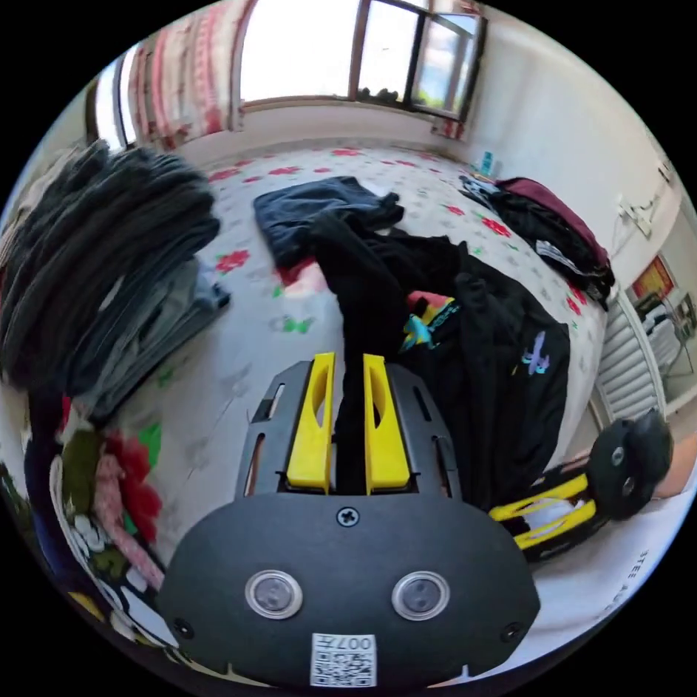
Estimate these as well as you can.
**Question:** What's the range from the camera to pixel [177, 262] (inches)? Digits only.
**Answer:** 8.7

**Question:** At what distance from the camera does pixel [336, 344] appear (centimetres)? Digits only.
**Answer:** 31.6

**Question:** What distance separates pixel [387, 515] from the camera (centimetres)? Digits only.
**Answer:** 4.4

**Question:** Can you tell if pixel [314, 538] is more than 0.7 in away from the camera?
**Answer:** yes

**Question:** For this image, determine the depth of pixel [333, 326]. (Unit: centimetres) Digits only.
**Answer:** 33.4

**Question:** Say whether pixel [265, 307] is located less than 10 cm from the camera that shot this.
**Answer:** no

